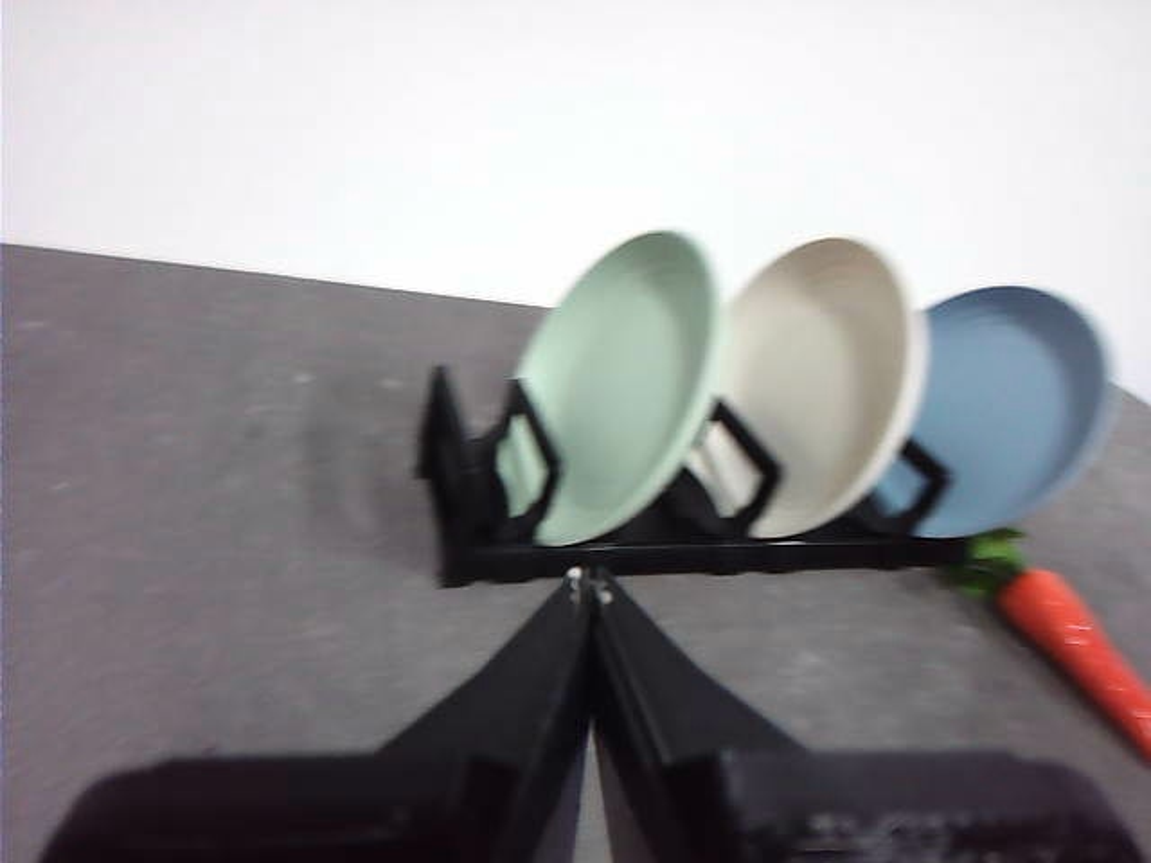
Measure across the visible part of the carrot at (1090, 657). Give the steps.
Actual span ≈ 3.3 cm
Endpoints: (1072, 676), (1109, 639)
Span in pixels = sqrt((1109 - 1072)^2 + (676 - 639)^2) = 52 px
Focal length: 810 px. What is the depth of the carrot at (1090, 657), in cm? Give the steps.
Distance from the camera = focal length * actual span / span in pixels = 810 * 3.3 / 52 = 51.4 cm
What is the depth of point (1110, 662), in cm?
50.1
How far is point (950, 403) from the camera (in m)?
0.63
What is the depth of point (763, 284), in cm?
58.3
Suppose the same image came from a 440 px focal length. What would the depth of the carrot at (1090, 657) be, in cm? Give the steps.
Distance from the camera = focal length * actual span / span in pixels = 440 * 3.3 / 52 = 27.9 cm
